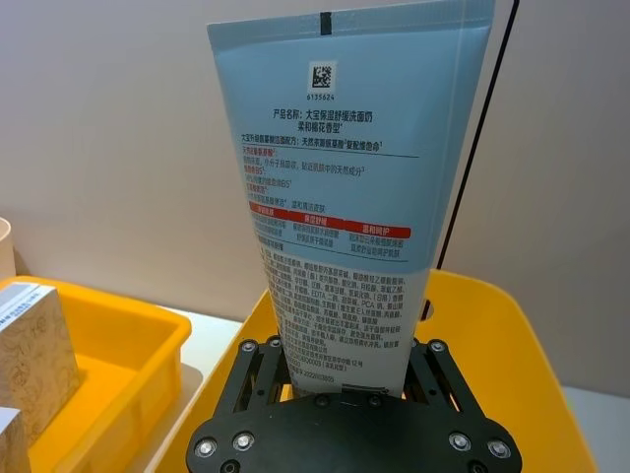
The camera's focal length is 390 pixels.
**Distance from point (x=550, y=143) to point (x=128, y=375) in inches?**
Looks like 16.5 inches.

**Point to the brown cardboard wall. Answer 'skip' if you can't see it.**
skip

